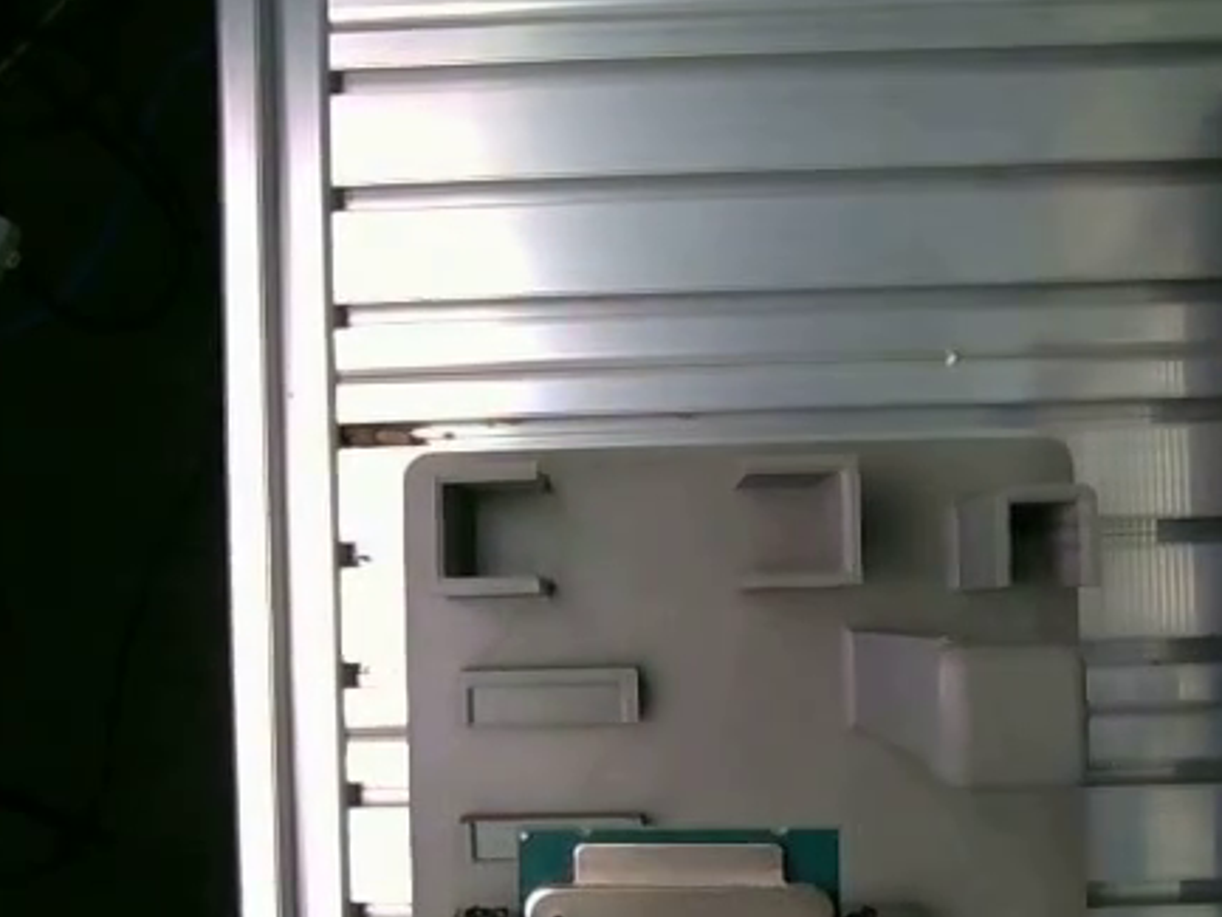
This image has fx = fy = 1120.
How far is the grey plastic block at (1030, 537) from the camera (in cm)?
33.4
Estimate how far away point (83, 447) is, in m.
1.202
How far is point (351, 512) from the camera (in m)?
0.373
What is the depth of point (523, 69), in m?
0.372
